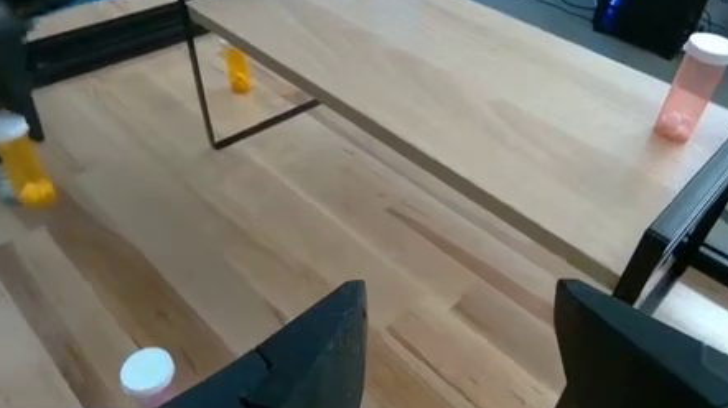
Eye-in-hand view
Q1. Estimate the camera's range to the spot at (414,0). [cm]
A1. 46.5 cm

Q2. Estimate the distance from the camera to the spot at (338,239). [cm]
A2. 46.1 cm

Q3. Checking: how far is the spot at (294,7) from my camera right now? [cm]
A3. 44.9 cm

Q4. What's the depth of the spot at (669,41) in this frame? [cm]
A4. 248.8 cm

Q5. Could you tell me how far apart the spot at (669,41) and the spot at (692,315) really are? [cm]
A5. 259.3 cm

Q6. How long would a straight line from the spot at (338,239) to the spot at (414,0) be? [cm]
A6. 21.8 cm

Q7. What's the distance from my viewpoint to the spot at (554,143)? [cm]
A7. 31.4 cm

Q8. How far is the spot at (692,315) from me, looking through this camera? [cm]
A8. 39.7 cm

